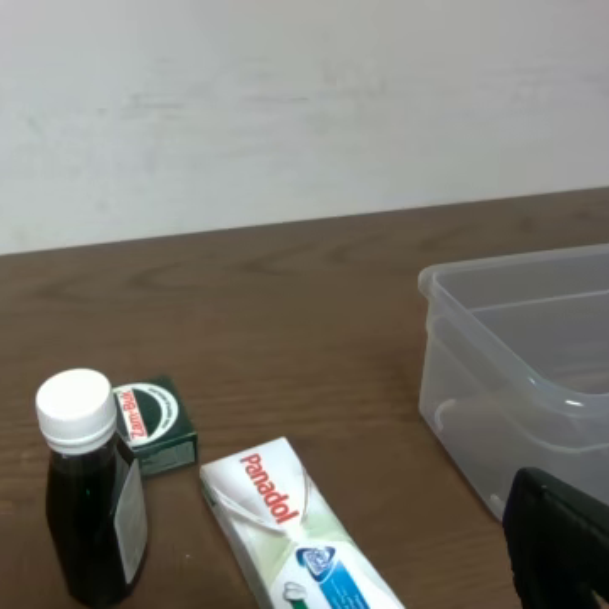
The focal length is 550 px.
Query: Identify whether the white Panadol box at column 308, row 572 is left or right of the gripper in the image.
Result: right
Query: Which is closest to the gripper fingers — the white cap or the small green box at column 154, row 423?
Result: the white cap
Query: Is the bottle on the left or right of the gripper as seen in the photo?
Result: left
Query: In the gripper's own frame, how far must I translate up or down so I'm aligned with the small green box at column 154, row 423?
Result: down by 0.130 m
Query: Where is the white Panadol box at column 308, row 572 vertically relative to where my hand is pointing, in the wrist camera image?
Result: down by 0.130 m
